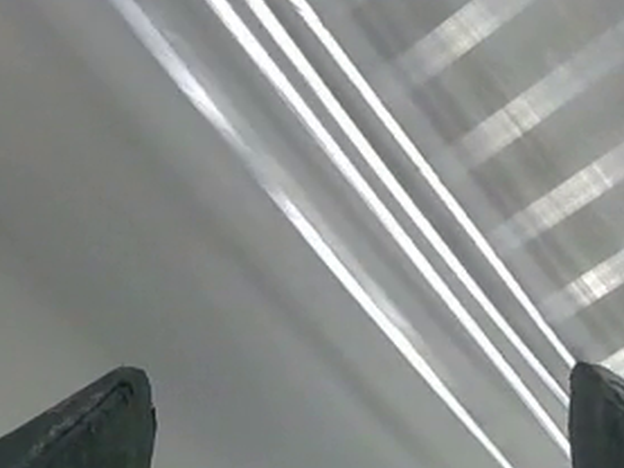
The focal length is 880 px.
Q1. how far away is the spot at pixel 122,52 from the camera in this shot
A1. About 286 millimetres

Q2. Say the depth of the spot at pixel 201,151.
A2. About 295 millimetres

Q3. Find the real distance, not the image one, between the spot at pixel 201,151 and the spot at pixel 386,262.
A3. About 73 millimetres

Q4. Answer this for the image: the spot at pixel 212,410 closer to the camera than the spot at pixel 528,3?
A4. No

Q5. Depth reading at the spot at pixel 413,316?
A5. About 312 millimetres

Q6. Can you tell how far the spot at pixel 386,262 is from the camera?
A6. About 305 millimetres

